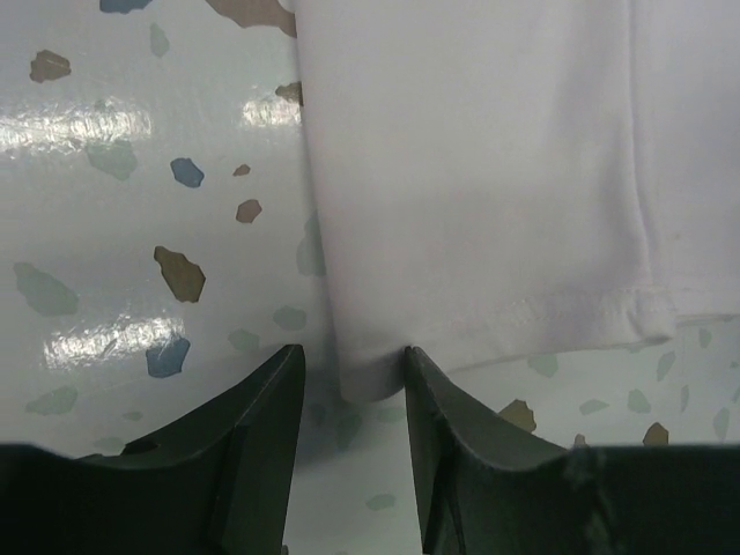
measured fingertip distance to the cloth @ [489, 162]	8.1 cm
